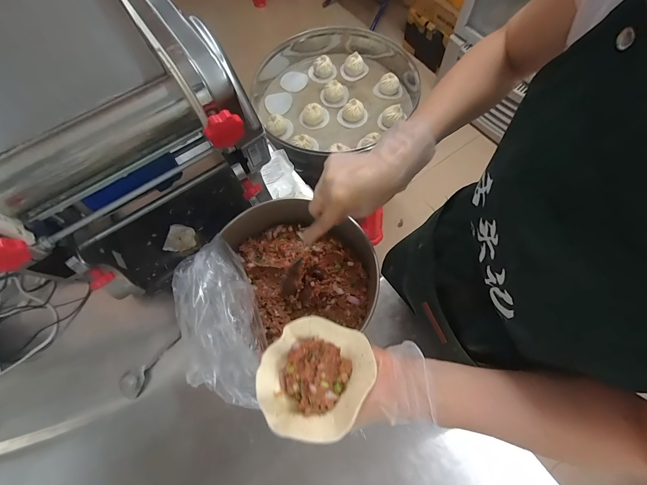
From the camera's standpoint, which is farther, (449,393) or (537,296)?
(449,393)

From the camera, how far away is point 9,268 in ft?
1.112

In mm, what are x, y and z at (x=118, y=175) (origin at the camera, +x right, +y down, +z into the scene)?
(-269, -88, 412)

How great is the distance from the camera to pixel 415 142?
347mm

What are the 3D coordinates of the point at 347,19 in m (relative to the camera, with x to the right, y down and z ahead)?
(0.164, -1.536, 2.163)

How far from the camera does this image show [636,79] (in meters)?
0.183

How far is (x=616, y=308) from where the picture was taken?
0.204 meters

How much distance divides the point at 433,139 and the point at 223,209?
501 mm

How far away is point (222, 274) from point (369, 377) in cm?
21.0

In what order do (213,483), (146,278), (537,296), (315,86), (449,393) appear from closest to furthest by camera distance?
(537,296) < (449,393) < (213,483) < (146,278) < (315,86)

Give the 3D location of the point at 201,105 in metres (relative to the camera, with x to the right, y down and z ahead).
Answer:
(-0.143, -0.160, 0.368)

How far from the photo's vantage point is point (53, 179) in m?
0.368

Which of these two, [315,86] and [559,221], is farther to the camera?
[315,86]

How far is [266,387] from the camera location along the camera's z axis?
12.40 inches

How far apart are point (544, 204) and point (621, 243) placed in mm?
55

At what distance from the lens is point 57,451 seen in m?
0.665

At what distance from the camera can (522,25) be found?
1.108 ft

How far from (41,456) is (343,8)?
2.611m

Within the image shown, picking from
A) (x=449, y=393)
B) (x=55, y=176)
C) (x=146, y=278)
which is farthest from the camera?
(x=146, y=278)

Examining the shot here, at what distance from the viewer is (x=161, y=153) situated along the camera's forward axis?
1.395 feet

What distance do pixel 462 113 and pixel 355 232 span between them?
0.739 ft

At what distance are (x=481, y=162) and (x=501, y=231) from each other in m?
0.543

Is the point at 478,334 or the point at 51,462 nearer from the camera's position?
the point at 478,334
